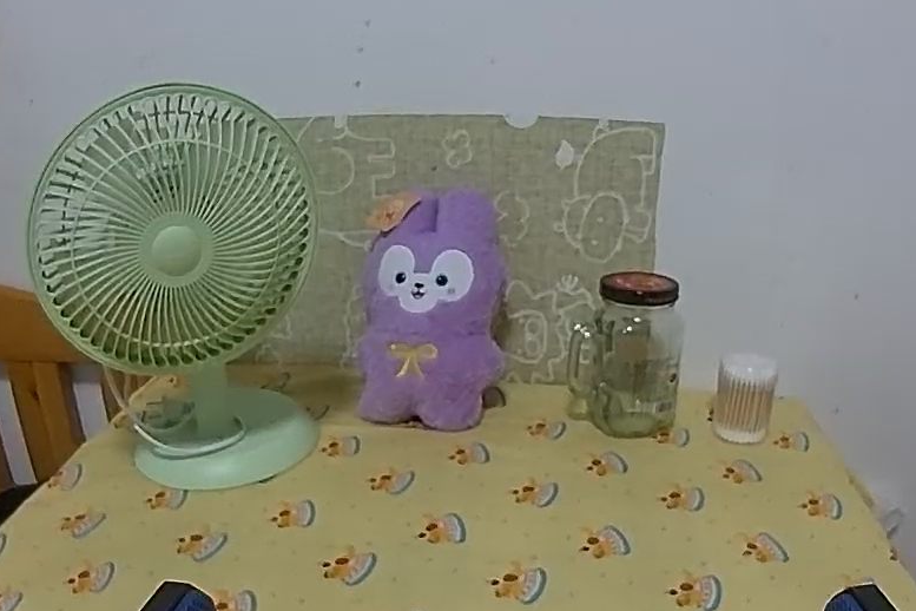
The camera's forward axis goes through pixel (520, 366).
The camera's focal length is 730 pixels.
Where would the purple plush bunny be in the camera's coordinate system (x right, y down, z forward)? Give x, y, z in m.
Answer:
(-0.075, -0.103, 0.655)
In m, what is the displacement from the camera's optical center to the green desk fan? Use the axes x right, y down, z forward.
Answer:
(-0.231, -0.105, 0.440)
